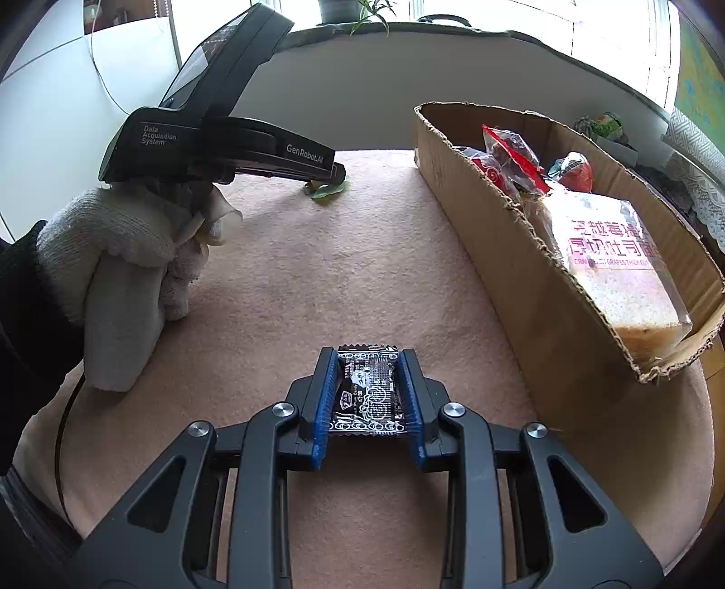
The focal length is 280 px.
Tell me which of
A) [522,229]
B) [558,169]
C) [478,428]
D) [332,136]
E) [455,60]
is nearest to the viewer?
[478,428]

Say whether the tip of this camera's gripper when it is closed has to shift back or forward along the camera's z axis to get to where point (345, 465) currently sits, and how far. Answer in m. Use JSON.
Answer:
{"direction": "back", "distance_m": 0.033}

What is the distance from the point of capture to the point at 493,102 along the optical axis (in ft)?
1.787

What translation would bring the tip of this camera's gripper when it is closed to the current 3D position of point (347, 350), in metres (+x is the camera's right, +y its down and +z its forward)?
(-0.009, -0.008, -0.007)

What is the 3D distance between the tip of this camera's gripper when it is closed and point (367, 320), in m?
0.024

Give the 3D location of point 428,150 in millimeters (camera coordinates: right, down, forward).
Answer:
(48, -100, 185)

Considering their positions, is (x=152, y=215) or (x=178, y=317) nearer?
(x=152, y=215)

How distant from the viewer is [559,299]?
0.076m

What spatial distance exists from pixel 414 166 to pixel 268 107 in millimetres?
585

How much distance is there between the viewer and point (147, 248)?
93 millimetres

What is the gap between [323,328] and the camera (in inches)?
5.62

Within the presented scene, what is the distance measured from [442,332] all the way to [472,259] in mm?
54

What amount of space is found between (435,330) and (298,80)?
705 mm

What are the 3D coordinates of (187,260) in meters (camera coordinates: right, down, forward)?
(-0.098, -0.014, 0.134)

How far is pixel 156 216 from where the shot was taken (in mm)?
95

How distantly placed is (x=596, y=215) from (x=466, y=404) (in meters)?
0.135

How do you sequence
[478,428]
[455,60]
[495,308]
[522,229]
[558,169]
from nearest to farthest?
1. [478,428]
2. [522,229]
3. [495,308]
4. [558,169]
5. [455,60]

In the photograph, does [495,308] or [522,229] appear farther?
[495,308]

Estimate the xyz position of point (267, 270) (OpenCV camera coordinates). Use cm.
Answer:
(-6.2, -1.0, 17.4)

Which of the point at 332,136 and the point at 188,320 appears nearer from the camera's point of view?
the point at 188,320

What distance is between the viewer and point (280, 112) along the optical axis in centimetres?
61.3

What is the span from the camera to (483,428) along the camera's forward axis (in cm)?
6.8

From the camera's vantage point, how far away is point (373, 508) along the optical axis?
0.272 ft

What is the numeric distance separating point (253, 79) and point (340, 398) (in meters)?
0.773

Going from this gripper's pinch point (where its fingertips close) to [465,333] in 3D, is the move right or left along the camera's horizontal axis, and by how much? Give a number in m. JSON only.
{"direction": "right", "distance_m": 0.050}

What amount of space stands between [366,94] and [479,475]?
0.737 meters

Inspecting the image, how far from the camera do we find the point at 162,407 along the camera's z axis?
0.111 metres
